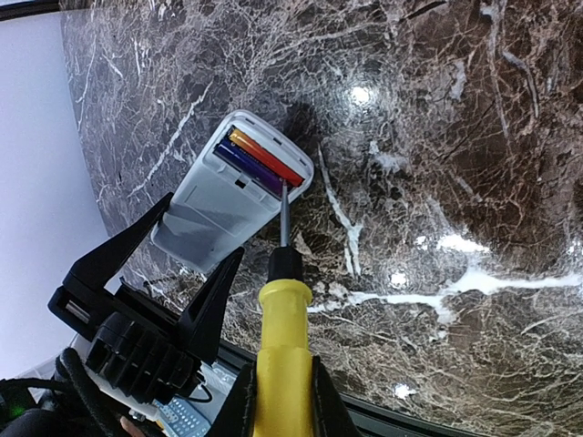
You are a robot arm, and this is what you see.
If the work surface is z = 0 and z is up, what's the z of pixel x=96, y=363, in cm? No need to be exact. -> 13 centimeters
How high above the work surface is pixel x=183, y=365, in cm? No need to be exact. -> 10 centimeters
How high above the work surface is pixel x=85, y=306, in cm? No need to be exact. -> 12 centimeters
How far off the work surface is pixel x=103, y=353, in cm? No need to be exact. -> 13 centimeters
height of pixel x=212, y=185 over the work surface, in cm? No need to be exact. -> 4 centimeters
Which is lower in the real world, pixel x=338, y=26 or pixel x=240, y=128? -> pixel x=338, y=26
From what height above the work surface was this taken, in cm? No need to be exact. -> 13 centimeters
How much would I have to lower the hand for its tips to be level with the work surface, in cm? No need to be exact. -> 8 centimeters
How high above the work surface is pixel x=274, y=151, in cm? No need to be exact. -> 2 centimeters
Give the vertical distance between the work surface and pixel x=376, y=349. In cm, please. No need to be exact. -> 0 centimeters
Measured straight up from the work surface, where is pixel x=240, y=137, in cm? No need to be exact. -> 3 centimeters
